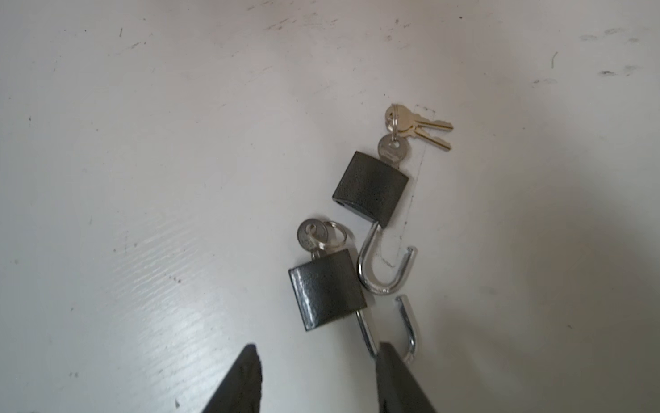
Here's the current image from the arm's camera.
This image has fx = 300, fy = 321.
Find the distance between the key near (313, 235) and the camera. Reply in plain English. The range from the camera to the key near (313, 235) is 15.7 cm.
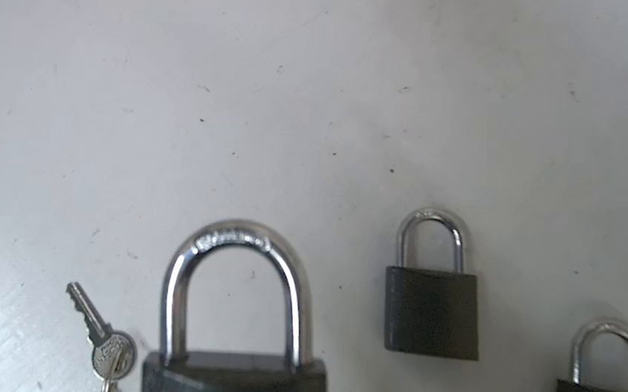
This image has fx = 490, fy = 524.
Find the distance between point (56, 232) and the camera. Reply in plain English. The range from the camera to point (56, 232) is 19.1 cm.
